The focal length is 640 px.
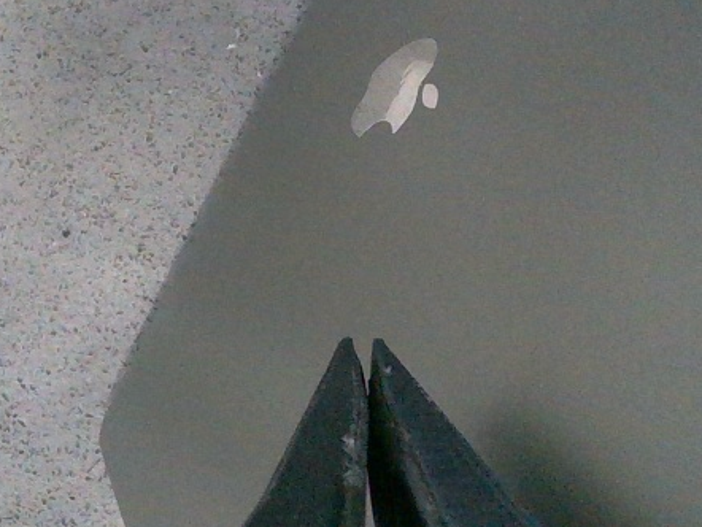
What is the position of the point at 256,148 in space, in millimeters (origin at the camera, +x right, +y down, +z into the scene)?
(-39, -47, 257)

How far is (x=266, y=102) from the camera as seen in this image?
26.1 centimetres

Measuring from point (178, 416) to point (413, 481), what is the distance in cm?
19.0

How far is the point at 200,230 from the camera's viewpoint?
0.841 feet

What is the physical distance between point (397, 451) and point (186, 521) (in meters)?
0.193

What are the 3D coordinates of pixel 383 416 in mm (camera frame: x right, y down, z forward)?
(4, 19, 82)

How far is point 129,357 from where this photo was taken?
0.846 feet

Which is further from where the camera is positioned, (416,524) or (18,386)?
(18,386)

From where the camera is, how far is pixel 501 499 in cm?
7.0

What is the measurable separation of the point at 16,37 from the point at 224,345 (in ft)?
0.619

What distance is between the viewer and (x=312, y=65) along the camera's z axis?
0.258 m

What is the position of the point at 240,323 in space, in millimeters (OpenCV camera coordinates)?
(-43, 23, 245)

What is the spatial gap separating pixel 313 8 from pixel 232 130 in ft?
0.209

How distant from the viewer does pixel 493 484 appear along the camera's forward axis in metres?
0.072

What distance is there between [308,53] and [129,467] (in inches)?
7.20

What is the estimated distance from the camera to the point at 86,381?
0.258m

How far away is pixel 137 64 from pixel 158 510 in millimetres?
192

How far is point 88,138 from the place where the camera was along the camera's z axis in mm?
276

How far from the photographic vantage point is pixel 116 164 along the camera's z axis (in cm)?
27.3

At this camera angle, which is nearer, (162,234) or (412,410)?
(412,410)

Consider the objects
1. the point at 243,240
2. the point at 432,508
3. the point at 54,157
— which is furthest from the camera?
the point at 54,157

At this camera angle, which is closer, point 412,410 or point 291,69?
point 412,410

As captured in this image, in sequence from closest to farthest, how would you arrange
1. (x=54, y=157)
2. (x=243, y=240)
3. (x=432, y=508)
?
1. (x=432, y=508)
2. (x=243, y=240)
3. (x=54, y=157)
